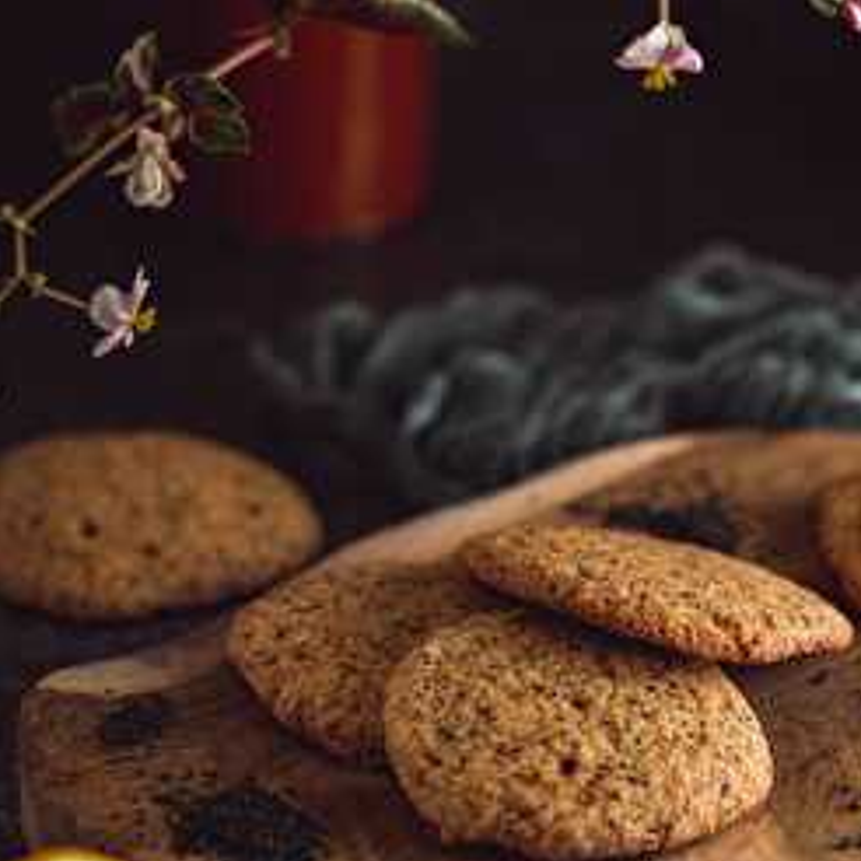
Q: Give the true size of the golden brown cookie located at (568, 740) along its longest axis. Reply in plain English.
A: It measures roughly 67 mm.
